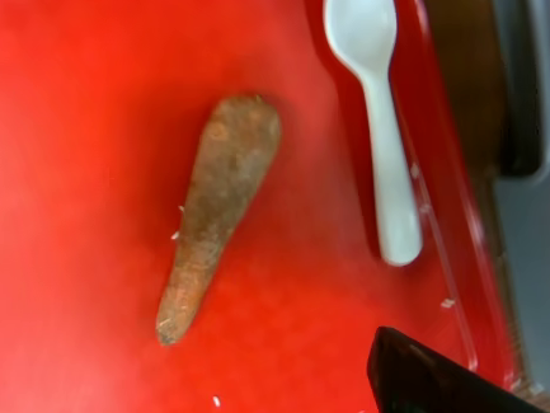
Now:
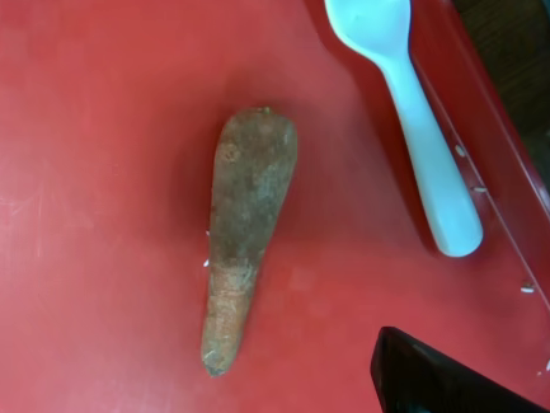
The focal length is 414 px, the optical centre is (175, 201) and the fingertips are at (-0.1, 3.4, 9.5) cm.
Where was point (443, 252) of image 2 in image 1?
[385, 259]
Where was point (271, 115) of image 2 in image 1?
[261, 103]
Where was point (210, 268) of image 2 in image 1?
[179, 241]
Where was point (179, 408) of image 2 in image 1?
[124, 375]
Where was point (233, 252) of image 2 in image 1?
[204, 226]
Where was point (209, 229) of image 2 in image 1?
[184, 204]
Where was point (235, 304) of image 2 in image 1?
[198, 277]
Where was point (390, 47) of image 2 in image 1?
[373, 64]
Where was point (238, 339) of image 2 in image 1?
[193, 312]
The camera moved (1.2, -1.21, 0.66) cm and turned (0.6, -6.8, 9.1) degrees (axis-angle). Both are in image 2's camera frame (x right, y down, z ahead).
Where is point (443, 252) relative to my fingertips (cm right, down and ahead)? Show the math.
Same point in image 1: (385, 259)
Lens distortion: small
Without the rotation = (385, 259) rotated by (-0.6, 6.8, -9.1) degrees = (459, 227)
Shift in y = 227 − 252 = -25 px
Pixels from centre = 227 − 201 = 26 px
Depth = (focal length × move down − pixels from centre × move ahead) / shift = (414 × (-1.21) − 26 × 0.66) / (-25) = (-500.94 − 17.16) / (-25) = -518.1 / (-25) = 20.7 cm
Right of the camera ≈ 13.6 cm
Down from the camera ≈ 2.6 cm
From the fingertips = (right, down, depth) − fingertips = (13.6, 2.6, 20.7) − (-0.1, 3.4, 9.5) = (13.7, -0.8, 11.2) cm
Would closing now pinch that exact spot? no
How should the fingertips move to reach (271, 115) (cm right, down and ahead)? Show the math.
Same point in image 1: (261, 103)
Lens distortion: small
Without the rotation = (261, 103) rotated by (-0.6, 6.8, -9.1) degrees = (296, 88)
Shift in y = 88 − 115 = -27 px
Pixels from centre = 88 − 201 = -113 px
Depth = (focal length × move down − pixels from centre × move ahead) / shift = (414 × (-1.21) − (-113) × 0.66) / (-27) = (-500.94 − (-74.58)) / (-27) = -426.36 / (-27) = 15.8 cm
Right of the camera = (x − centre x) × depth / focal length = (271 − 175) × 15.8 / 414 = 3.7 cm
Down from the camera = (y − centre y) × depth / focal length = (115 − 201) × 15.8 / 414 = -3.3 cm
From the fingertips = (right, down, depth) − fingertips = (3.7, -3.3, 15.8) − (-0.1, 3.4, 9.5) = (3.8, -6.7, 6.3) cm
Would closing now pinch that exact spot? no
